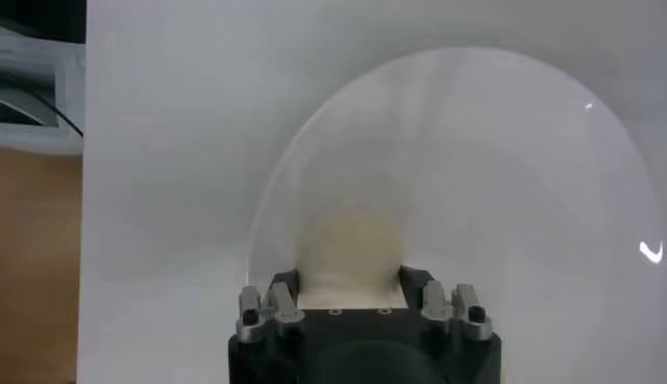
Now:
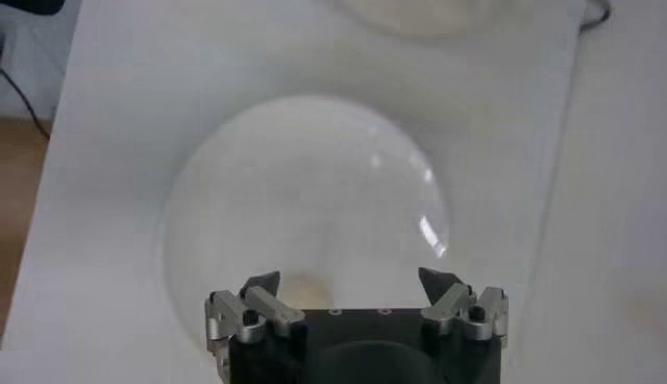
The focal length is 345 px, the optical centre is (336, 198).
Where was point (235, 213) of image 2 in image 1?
[341, 246]
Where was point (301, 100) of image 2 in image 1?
[417, 60]
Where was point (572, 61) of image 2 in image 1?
out of view
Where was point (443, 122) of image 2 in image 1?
[625, 55]
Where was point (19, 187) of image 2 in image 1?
hidden
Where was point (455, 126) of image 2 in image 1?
[646, 58]
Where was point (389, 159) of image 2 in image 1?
[556, 127]
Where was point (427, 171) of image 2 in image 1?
[622, 136]
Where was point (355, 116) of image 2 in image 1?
[501, 69]
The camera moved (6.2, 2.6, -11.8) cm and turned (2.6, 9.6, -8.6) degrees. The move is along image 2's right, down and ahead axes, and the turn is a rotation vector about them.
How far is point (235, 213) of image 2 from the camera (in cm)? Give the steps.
In image 1: (341, 246)
Lens distortion: small
Without the rotation = (341, 246) rotated by (-2.6, -9.6, 8.6) degrees = (274, 259)
Shift in y = 259 - 213 = 46 px
Pixels from centre = 259 - 198 = 61 px
Depth = (focal length * move down - pixels from centre * move ahead) / shift = (345 * 2.6 - 61 * (-11.8)) / 46 = (897 - (-719.8)) / 46 = 1616.8 / 46 = 35.1 cm
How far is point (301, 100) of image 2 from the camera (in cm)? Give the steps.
In image 1: (417, 60)
Lens distortion: small
Without the rotation = (417, 60) rotated by (-2.6, -9.6, 8.6) degrees = (375, 90)
Shift in x = 375 - 301 = 74 px
Pixels from centre = 375 - 336 = 39 px
Depth = (focal length * move right - pixels from centre * move ahead) / shift = (345 * 6.2 - 39 * (-11.8)) / 74 = (2139 - (-460.2)) / 74 = 2599.2 / 74 = 35.1 cm
